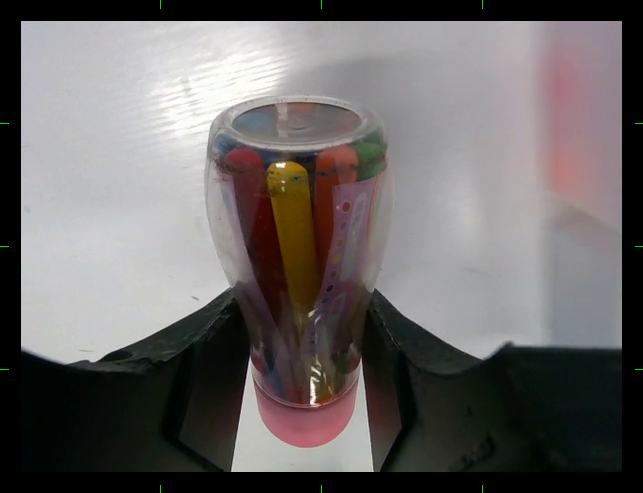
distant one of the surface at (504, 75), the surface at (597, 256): the surface at (597, 256)
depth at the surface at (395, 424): 7.1cm
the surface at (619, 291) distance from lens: 22.7cm
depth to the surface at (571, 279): 22.3cm
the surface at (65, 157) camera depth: 18.1cm
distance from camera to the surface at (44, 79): 16.5cm
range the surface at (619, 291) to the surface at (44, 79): 33.4cm
